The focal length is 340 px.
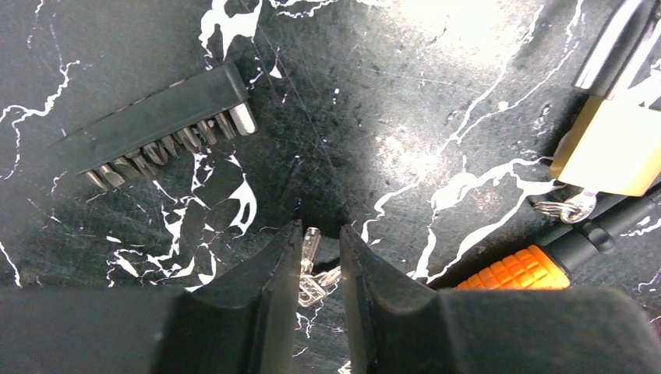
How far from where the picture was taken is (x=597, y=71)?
109 mm

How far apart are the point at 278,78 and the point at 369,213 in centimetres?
6.7

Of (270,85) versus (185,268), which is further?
(185,268)

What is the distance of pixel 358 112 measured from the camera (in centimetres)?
12.4

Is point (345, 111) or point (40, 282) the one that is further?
point (40, 282)

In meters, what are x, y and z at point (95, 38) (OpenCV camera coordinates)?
(-0.077, -0.051, 0.111)

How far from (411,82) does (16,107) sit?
0.145 m

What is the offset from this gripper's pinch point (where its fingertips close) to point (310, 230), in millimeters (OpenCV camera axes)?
(-4, 0, -1)

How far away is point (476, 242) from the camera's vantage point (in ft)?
0.504

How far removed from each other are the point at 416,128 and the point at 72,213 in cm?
15.0

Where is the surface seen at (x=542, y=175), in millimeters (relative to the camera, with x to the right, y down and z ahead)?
(89, -6, 136)

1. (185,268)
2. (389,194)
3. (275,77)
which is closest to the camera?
(275,77)

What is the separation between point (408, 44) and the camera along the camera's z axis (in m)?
0.112

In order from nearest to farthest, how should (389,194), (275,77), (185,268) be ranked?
(275,77), (389,194), (185,268)

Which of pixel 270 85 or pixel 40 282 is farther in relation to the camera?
pixel 40 282

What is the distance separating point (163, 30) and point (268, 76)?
37 mm

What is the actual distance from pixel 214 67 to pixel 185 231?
0.077 m

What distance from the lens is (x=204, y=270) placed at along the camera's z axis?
0.535 ft

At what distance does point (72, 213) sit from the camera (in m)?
0.147

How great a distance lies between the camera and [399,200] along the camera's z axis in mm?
142

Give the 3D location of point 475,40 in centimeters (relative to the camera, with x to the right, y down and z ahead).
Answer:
(5.0, -5.0, 11.1)

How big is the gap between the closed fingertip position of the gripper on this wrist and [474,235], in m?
0.070

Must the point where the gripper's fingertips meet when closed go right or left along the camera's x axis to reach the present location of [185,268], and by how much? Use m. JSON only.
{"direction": "left", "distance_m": 0.065}

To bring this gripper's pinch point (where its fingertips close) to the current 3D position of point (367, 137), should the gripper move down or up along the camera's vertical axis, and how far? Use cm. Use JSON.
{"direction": "up", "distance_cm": 3.8}

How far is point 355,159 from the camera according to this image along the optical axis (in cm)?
13.3

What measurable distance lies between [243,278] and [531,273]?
0.391 feet

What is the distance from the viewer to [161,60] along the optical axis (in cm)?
11.5
